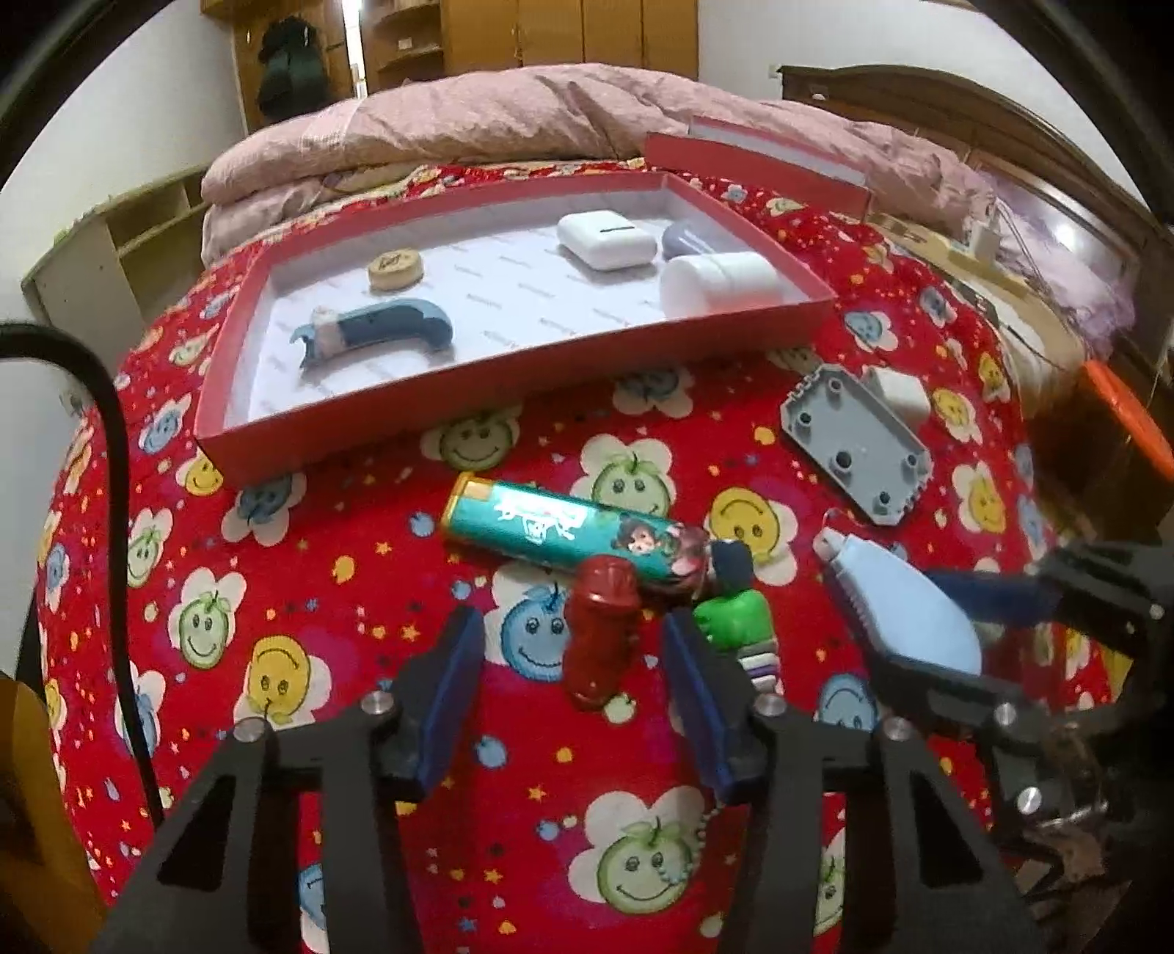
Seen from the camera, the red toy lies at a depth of 111 millimeters.
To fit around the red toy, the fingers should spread 17 millimeters.
